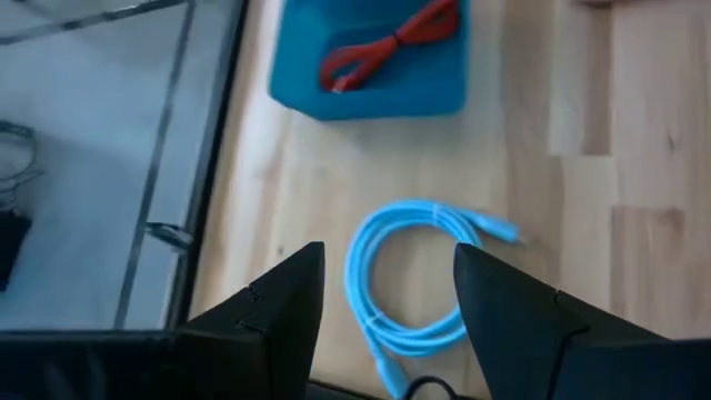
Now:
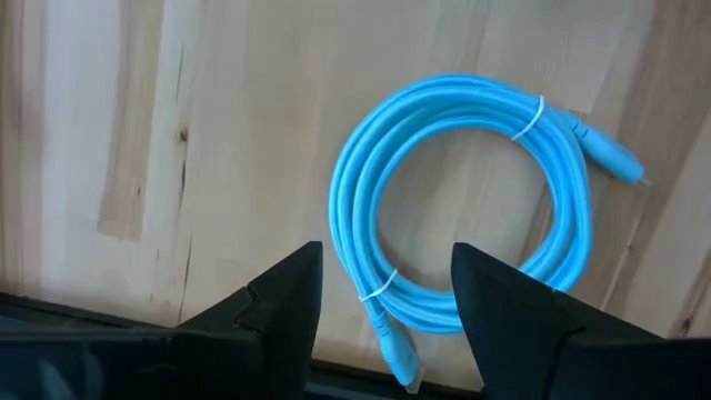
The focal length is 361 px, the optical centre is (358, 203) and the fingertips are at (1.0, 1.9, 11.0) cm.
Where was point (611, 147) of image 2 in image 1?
[489, 222]
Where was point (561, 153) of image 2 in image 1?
[458, 229]
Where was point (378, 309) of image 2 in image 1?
[372, 337]
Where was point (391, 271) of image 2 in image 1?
[377, 309]
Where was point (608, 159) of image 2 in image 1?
[490, 229]
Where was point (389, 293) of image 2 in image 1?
[378, 326]
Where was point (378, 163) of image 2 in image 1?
[364, 244]
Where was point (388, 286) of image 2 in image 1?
[377, 320]
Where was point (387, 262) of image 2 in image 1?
[375, 305]
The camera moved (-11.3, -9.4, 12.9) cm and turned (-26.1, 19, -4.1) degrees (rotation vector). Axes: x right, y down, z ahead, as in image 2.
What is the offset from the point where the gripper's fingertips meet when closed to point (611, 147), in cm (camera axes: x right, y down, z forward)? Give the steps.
Match in image 1: (489, 222)
Lens distortion: small
Without the rotation = (489, 222) rotated by (26.1, -19, 4.1) degrees = (371, 58)
Shift in x = 371 - 611 = -240 px
Pixels from centre = 371 - 358 = 13 px
Depth = (focal length * move right - pixels from centre * move ahead) / shift = (361 * (-11.3) - 13 * 12.9) / (-240) = (-4079.3 - 167.7) / (-240) = -4247 / (-240) = 17.7 cm
Right of the camera ≈ 12.6 cm
Down from the camera ≈ -2.8 cm
From the fingertips = (right, down, depth) - fingertips = (12.6, -2.8, 17.7) - (1.0, 1.9, 11.0) = (11.6, -4.7, 6.7) cm
Between the fingers? no
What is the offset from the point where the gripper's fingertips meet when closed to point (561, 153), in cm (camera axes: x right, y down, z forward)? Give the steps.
Match in image 1: (458, 229)
Lens distortion: small
Without the rotation = (458, 229) rotated by (26.1, -19, 4.1) degrees = (340, 61)
Shift in x = 340 - 561 = -221 px
Pixels from centre = 340 - 358 = -18 px
Depth = (focal length * move right - pixels from centre * move ahead) / shift = (361 * (-11.3) - (-18) * 12.9) / (-221) = (-4079.3 - (-232.2)) / (-221) = -3847.1 / (-221) = 17.4 cm
Right of the camera = (x - centre x) * depth / focal length = (561 - 358) * 17.4 / 361 = 9.8 cm
Down from the camera = (y - centre y) * depth / focal length = (153 - 203) * 17.4 / 361 = -2.4 cm
From the fingertips = (right, down, depth) - fingertips = (9.8, -2.4, 17.4) - (1.0, 1.9, 11.0) = (8.8, -4.3, 6.4) cm
Between the fingers? no
